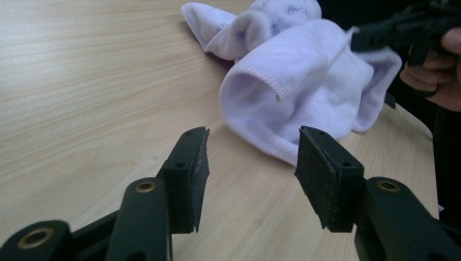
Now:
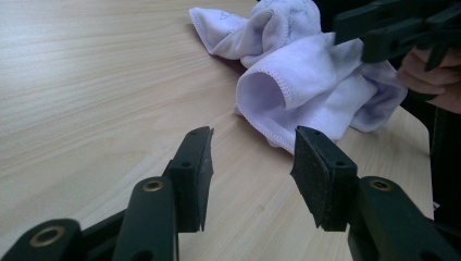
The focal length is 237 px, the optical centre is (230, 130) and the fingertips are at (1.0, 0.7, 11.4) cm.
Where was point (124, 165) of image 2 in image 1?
[111, 178]
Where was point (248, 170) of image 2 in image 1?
[245, 180]
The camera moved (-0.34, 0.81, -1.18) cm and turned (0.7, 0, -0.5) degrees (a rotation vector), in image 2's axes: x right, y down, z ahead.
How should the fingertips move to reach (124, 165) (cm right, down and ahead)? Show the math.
Match in image 1: (111, 178)
Lens distortion: small
With the camera's turn undone = (111, 178) rotated by (-0.7, 0, 0.5) degrees = (110, 180)
Disparity in y = 180 - 165 = 15 px
Pixels from centre = 180 - 130 = 50 px
Depth = (focal length * move down - pixels from centre * move ahead) / disparity = (237 * 0.81 - 50 * (-1.18)) / 15 = (191.97 - (-59)) / 15 = 250.97 / 15 = 16.7 cm
Right of the camera = (x - centre x) * depth / focal length = (124 - 230) * 16.7 / 237 = -7.5 cm
Down from the camera = (y - centre y) * depth / focal length = (165 - 130) * 16.7 / 237 = 2.5 cm
From the fingertips = (right, down, depth) - fingertips = (-7.5, 2.5, 16.7) - (1.0, 0.7, 11.4) = (-8.5, 1.8, 5.3) cm
Is that point where the fingertips would close? no
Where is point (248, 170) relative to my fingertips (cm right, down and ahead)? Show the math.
Match in image 1: (245, 180)
Lens distortion: small
With the camera's turn undone = (245, 180) rotated by (-0.7, 0, 0.5) degrees = (245, 183)
Disparity in y = 183 - 170 = 13 px
Pixels from centre = 183 - 130 = 53 px
Depth = (focal length * move down - pixels from centre * move ahead) / disparity = (237 * 0.81 - 53 * (-1.18)) / 13 = (191.97 - (-62.54)) / 13 = 254.51 / 13 = 19.6 cm
Right of the camera = (x - centre x) * depth / focal length = (248 - 230) * 19.6 / 237 = 1.5 cm
Down from the camera = (y - centre y) * depth / focal length = (170 - 130) * 19.6 / 237 = 3.3 cm
From the fingertips = (right, down, depth) - fingertips = (1.5, 3.3, 19.6) - (1.0, 0.7, 11.4) = (0.5, 2.6, 8.2) cm
Is that point where the fingertips would close? no
